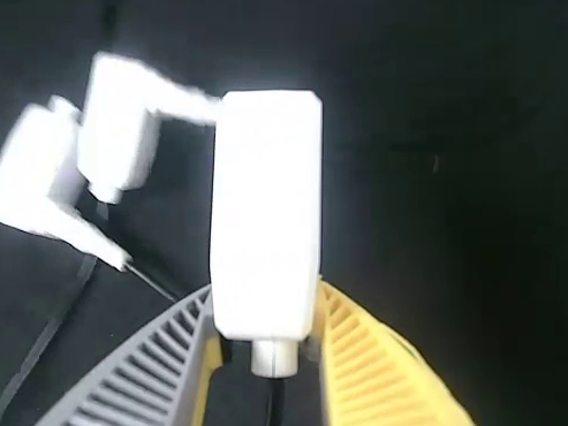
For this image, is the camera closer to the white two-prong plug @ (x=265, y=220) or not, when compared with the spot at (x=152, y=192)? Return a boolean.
true

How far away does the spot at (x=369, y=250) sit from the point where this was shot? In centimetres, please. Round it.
about 21 cm

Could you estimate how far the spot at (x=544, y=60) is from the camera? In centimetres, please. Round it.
about 22 cm

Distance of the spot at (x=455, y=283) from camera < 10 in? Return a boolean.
true

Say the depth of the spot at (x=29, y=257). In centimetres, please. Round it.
about 22 cm

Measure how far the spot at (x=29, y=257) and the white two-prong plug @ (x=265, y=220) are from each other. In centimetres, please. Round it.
about 16 cm

